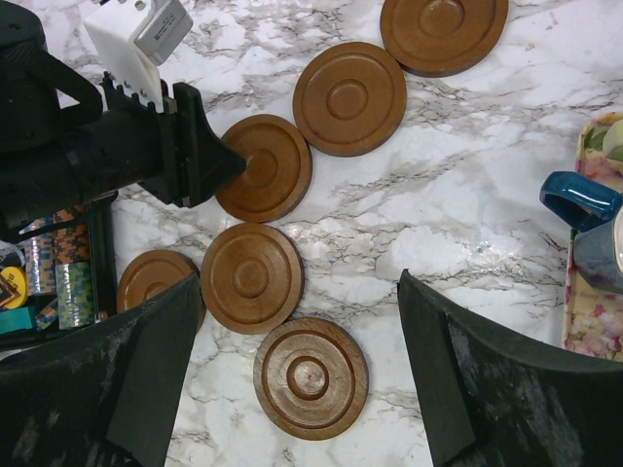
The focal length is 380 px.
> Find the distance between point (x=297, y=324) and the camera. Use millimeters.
approx. 357 millimeters
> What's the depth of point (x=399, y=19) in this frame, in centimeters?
approx. 35.5 centimeters
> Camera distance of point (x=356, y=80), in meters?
approx. 0.361 meters
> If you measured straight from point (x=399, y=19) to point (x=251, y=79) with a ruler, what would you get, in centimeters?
approx. 15.9 centimeters
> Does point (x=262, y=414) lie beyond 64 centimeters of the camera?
no
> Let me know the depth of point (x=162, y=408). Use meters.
approx. 0.111 meters
